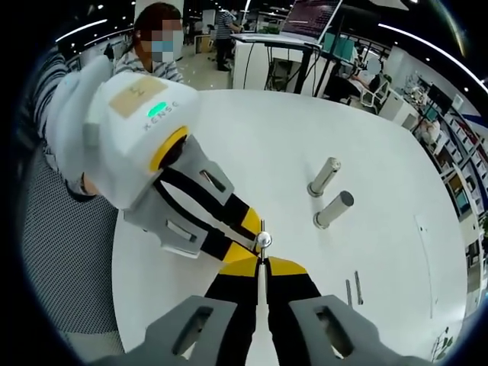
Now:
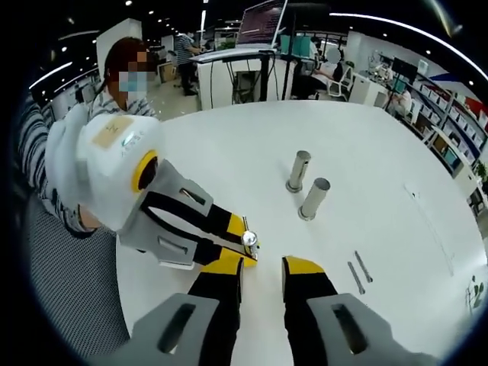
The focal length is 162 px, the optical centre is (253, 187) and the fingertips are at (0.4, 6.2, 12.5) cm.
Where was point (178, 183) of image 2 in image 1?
[200, 163]
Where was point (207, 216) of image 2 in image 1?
[224, 205]
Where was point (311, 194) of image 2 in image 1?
[333, 205]
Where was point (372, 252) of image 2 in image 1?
[370, 275]
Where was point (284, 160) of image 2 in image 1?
[311, 161]
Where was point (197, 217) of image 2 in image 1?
[213, 205]
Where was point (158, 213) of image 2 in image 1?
[172, 192]
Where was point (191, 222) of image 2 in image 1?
[206, 208]
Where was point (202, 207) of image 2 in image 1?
[220, 194]
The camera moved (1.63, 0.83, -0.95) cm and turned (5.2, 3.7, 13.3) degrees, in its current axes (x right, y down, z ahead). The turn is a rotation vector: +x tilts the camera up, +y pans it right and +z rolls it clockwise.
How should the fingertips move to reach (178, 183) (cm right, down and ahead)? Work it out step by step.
In image 1: (200, 163)
Lens distortion: too large to triangulate
Depth by eye ≈ 13.5 cm
Right of the camera ≈ -6.8 cm
Down from the camera ≈ -0.3 cm
From the fingertips = (right, down, depth) - fingertips = (-6.8, -0.3, 13.5) - (0.4, 6.2, 12.5) = (-7.2, -6.5, 1.0) cm
Between the fingers? no
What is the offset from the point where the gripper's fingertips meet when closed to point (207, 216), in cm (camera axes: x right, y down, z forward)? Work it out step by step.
In image 1: (224, 205)
Lens distortion: too large to triangulate
Depth by eye ≈ 14.2 cm
Right of the camera ≈ -4.3 cm
Down from the camera ≈ 2.7 cm
From the fingertips = (right, down, depth) - fingertips = (-4.3, 2.7, 14.2) - (0.4, 6.2, 12.5) = (-4.7, -3.5, 1.7) cm
Between the fingers? no
